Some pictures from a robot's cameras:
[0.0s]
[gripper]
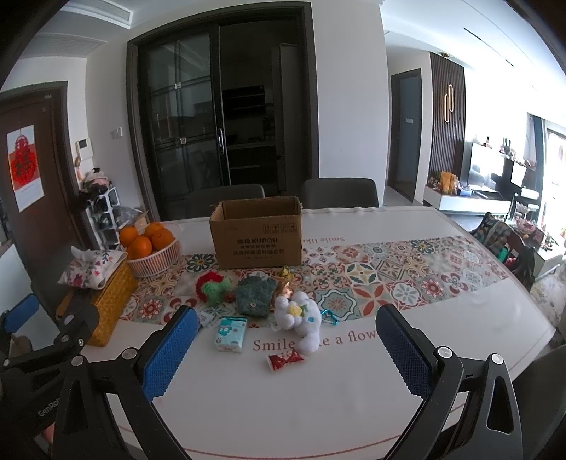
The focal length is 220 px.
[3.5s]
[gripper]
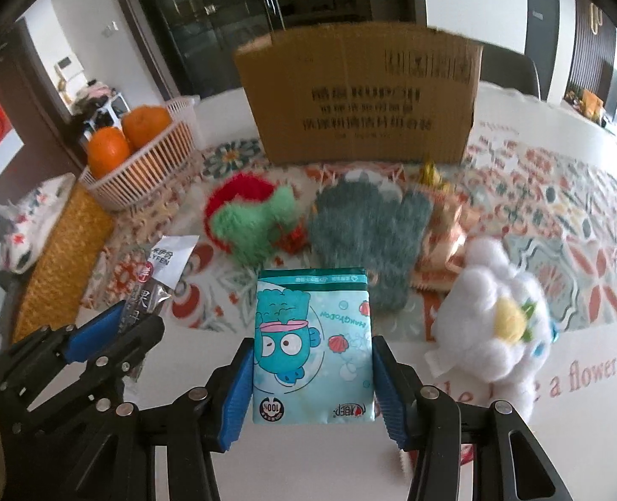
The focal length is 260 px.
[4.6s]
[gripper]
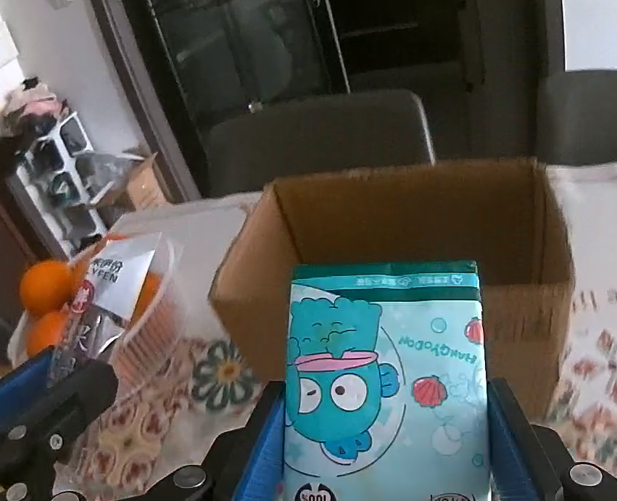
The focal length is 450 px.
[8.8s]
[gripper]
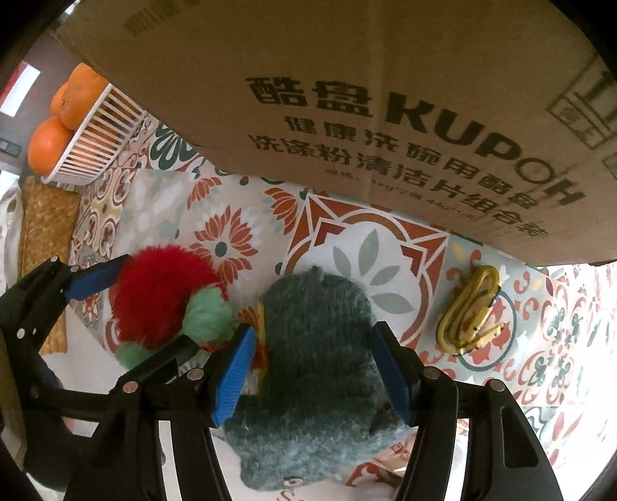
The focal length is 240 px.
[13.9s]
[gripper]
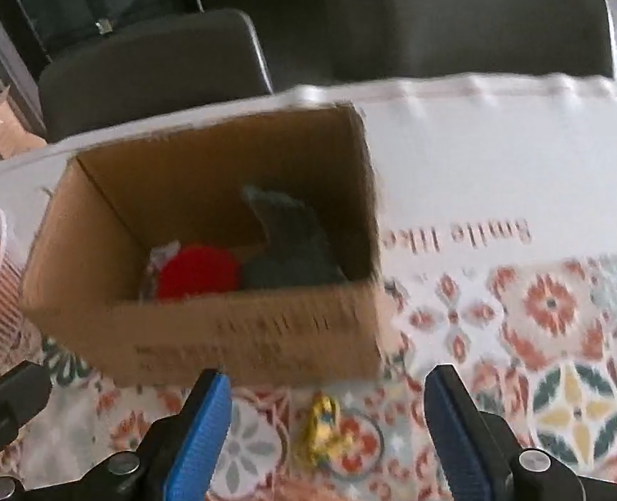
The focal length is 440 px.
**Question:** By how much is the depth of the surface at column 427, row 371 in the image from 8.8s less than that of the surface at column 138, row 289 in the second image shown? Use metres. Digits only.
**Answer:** 0.06

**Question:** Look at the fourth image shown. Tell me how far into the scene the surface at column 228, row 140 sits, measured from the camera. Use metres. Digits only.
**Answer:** 0.09

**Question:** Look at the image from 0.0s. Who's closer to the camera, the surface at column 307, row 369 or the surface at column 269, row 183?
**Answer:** surface at column 307, row 369

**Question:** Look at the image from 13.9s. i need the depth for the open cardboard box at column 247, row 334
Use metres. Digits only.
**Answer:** 0.25

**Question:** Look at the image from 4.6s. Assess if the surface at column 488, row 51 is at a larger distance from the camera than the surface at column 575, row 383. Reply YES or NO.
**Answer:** YES

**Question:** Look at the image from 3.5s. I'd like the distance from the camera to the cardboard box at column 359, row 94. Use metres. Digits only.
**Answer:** 0.21

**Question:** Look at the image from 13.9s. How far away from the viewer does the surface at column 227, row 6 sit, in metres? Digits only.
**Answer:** 2.43

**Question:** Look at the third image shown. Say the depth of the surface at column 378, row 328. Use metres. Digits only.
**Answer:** 0.11

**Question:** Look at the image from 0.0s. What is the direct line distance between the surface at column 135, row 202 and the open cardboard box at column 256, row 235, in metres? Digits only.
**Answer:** 1.79

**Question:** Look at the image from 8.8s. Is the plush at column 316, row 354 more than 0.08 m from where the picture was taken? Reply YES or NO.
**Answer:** YES

